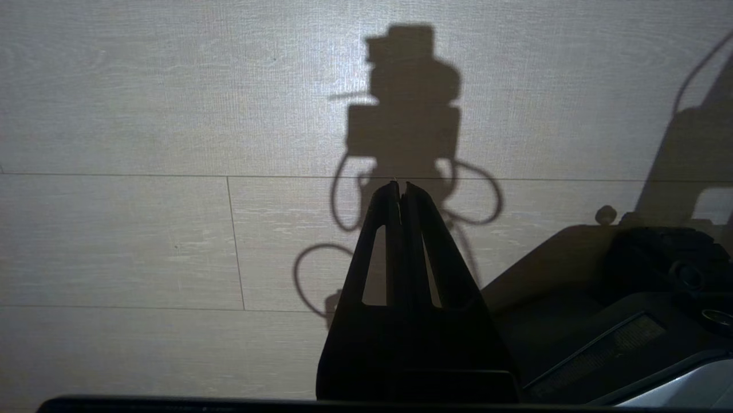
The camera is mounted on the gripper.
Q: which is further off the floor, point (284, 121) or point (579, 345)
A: point (579, 345)
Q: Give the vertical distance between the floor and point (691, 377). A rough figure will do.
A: 24 centimetres
